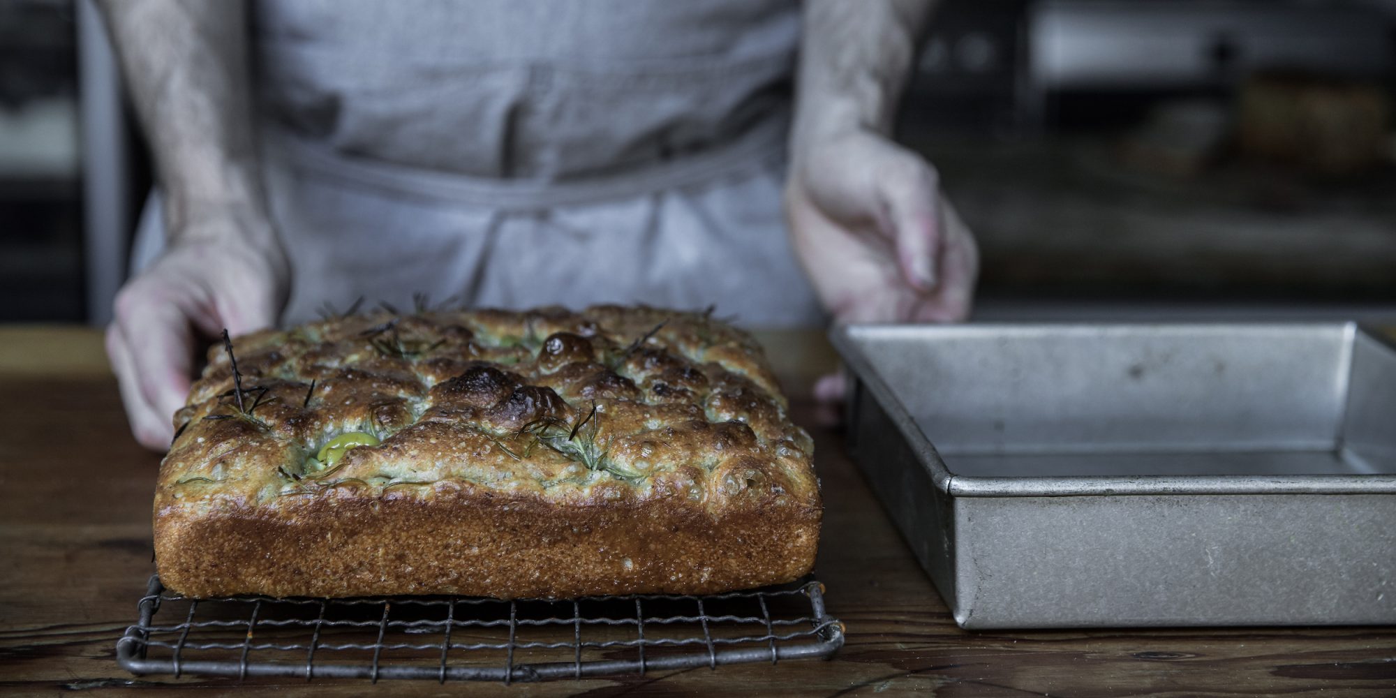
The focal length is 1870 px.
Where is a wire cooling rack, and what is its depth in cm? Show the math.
Location: (473, 632)
Edges: (116, 643), (842, 627)
Apparent size = √((842 − 116)² + (643 − 627)²) = 726 px
True size ≈ 24.3 cm
Distance from the camera = focal length × true size ÷ apparent size = 1870 × 24.3 ÷ 726 = 62.6 cm
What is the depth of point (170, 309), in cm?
76.3
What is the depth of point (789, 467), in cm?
64.9
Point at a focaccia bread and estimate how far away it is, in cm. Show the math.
Location: (484, 462)
Edges: (160, 468), (808, 451)
Apparent size = √((808 − 160)² + (468 − 451)²) = 648 px
True size ≈ 22.1 cm
Distance from the camera = focal length × true size ÷ apparent size = 1870 × 22.1 ÷ 648 = 63.8 cm
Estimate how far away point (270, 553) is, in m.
0.63
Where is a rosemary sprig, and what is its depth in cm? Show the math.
Location: (234, 370)
Edges: (225, 327), (244, 413)
Apparent size = √((244 − 225)² + (413 − 327)²) = 88 px
True size ≈ 3.1 cm
Distance from the camera = focal length × true size ÷ apparent size = 1870 × 3.1 ÷ 88 = 65.9 cm
